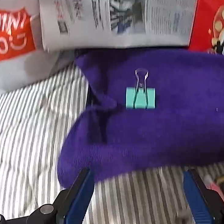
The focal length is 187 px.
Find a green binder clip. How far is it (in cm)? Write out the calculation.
Position in the image: (141, 96)
Opposite edges: (126, 88), (154, 89)
Size in pixels = √((154 - 126)² + (89 - 88)²) = 28 px
True size ≈ 3.9 cm
Depth = focal length × true size / size in pixels = 187 × 3.9 / 28 = 26.0 cm
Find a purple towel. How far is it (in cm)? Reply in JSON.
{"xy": [172, 120], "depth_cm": 25.5}
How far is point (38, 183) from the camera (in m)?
0.189
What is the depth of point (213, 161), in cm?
21.5
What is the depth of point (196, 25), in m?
0.301
